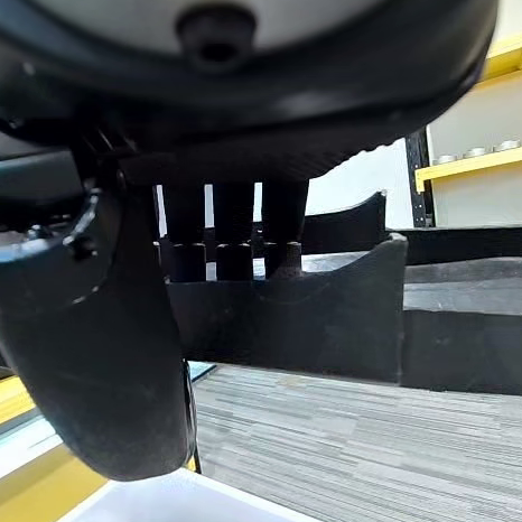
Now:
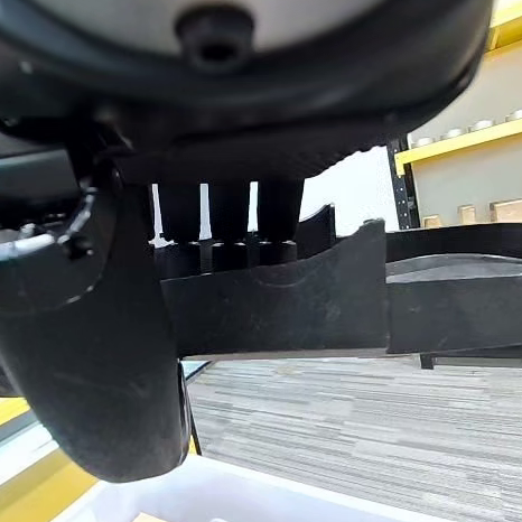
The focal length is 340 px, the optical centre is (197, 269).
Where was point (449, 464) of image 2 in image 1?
[454, 493]
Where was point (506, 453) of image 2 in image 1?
[514, 485]
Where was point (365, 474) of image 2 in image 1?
[366, 497]
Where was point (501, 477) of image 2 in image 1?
[507, 511]
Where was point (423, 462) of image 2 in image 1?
[427, 489]
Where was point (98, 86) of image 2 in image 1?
on the gripper
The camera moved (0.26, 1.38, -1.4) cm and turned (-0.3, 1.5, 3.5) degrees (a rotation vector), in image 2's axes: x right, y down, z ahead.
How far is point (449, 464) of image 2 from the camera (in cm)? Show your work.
In image 1: (454, 493)
Lens distortion: small
With the camera's turn undone = (454, 493) rotated by (0.3, -1.5, -3.5) degrees = (452, 471)
Shift in y = 471 - 464 = 7 px, too small to triangulate
Depth ≈ 102.5 cm
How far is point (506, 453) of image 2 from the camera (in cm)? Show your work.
In image 1: (514, 485)
Lens distortion: small
With the camera's turn undone = (514, 485) rotated by (0.3, -1.5, -3.5) degrees = (509, 458)
Shift in y = 458 - 453 = 5 px, too small to triangulate
Depth ≈ 101.3 cm
